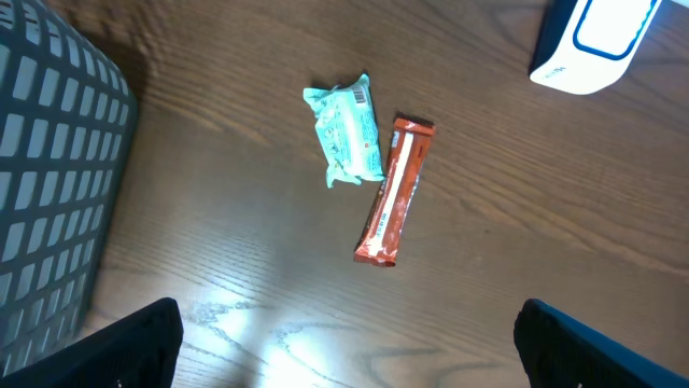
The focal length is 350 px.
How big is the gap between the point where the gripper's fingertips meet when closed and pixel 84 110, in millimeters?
296

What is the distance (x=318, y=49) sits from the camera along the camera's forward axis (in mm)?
418

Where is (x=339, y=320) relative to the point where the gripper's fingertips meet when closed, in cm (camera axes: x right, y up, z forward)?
(-0.8, -12.5, 34.3)

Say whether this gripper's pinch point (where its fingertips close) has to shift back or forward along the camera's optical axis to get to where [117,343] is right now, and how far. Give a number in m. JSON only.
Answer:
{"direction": "back", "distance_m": 0.024}

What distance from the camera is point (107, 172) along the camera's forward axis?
0.354 meters

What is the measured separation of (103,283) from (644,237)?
0.699 meters

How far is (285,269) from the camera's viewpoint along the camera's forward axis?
0.427 metres

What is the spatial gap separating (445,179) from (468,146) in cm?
5.2

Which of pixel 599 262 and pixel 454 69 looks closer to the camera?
pixel 454 69

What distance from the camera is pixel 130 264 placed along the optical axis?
16.02 inches

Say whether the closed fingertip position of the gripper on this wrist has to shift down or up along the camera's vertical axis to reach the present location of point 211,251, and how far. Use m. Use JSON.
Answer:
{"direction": "down", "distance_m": 0.035}

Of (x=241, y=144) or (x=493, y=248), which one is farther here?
(x=493, y=248)

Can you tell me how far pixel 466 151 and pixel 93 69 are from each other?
39.6 centimetres

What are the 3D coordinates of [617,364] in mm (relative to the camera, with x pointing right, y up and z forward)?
(47, -30, 60)

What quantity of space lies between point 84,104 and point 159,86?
13.5 cm

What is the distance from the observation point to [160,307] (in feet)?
0.288

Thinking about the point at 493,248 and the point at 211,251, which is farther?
the point at 493,248

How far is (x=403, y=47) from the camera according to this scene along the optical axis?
429 mm

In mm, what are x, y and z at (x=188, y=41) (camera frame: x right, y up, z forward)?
(-183, 176, 402)

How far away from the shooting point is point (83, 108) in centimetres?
27.5

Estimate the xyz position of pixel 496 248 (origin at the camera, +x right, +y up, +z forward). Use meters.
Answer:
(0.196, -0.071, 0.454)

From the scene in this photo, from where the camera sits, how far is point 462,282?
45.2cm

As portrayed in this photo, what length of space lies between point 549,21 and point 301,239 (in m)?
0.412

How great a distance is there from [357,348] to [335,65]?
353 millimetres

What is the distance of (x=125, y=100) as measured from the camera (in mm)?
351
